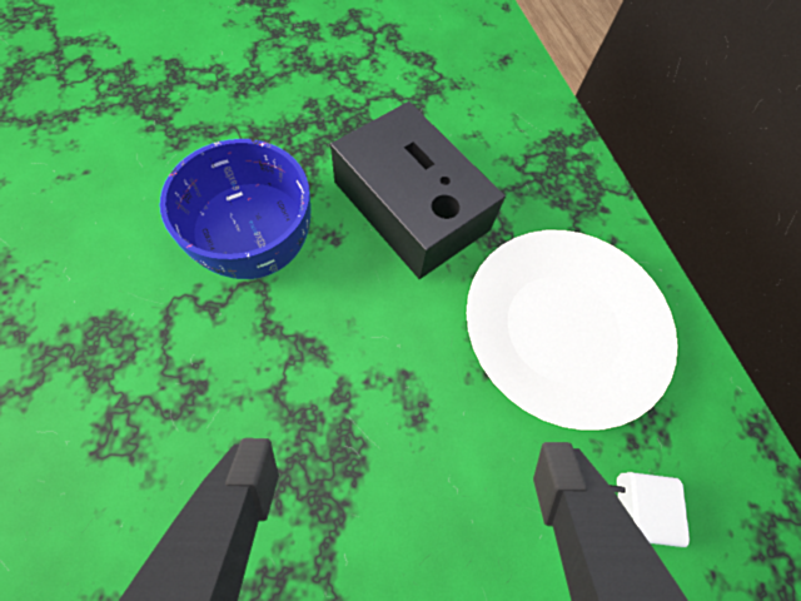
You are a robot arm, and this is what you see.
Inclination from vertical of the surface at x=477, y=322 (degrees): 68
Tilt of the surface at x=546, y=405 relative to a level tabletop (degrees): 23
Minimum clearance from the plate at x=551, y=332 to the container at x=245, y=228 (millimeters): 133
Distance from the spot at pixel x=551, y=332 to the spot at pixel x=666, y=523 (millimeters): 142
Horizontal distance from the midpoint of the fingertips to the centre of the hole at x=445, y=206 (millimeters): 194
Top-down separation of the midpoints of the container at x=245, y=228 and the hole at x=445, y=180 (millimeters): 156
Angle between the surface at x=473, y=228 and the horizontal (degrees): 90
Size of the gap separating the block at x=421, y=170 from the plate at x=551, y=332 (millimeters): 21
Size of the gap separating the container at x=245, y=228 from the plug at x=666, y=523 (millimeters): 268
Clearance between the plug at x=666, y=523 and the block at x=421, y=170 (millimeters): 192
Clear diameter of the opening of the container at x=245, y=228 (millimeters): 98
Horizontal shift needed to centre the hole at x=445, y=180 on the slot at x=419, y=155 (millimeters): 30
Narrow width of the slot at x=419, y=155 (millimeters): 10
